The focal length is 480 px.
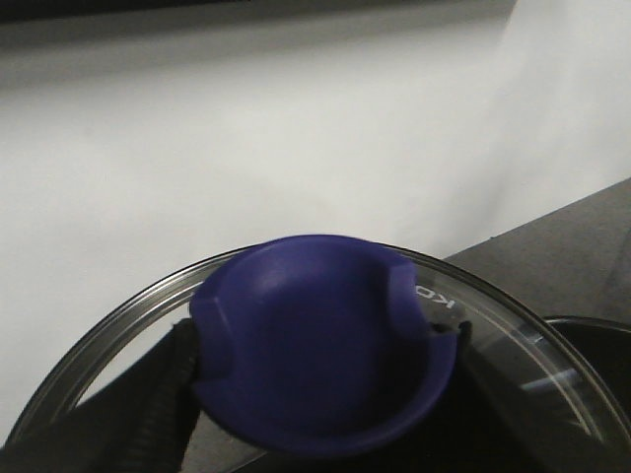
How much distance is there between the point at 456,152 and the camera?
475 mm

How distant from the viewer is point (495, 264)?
0.545 m

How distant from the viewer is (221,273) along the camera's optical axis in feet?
0.367

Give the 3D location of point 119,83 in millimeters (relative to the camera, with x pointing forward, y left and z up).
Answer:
(281, 113, 77)

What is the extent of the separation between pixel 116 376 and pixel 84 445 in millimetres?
13

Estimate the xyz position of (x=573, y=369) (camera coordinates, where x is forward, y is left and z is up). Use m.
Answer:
(0.182, -0.095, -0.056)

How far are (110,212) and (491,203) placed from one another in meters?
0.407

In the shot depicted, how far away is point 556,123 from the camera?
544mm

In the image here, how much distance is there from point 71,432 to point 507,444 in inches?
2.80

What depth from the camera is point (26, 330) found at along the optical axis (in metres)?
0.321

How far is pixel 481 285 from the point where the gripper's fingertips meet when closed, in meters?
0.103

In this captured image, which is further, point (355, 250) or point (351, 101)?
point (351, 101)

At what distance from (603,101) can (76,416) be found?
647 millimetres

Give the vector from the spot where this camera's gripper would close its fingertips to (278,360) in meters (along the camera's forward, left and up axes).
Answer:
(-0.014, 0.007, 0.003)

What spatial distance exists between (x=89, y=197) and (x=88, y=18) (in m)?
0.104

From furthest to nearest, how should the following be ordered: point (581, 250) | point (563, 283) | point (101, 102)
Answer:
point (581, 250) > point (563, 283) > point (101, 102)

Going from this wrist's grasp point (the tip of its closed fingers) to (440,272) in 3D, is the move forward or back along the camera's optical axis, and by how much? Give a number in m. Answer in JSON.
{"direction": "forward", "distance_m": 0.083}

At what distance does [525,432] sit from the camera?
0.266 feet

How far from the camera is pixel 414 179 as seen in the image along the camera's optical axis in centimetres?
46.0

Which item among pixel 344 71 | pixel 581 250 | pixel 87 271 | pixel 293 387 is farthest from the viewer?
pixel 581 250

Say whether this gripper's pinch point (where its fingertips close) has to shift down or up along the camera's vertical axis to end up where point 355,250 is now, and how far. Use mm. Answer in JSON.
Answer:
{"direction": "up", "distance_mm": 25}

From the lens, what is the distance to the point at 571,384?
0.180 meters

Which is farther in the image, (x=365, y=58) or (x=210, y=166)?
(x=365, y=58)

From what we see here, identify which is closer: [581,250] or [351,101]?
[351,101]

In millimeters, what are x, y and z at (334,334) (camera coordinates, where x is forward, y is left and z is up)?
(106, -4, -26)

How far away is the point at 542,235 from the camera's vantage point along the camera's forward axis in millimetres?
593

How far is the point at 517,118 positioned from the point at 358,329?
1.501 feet
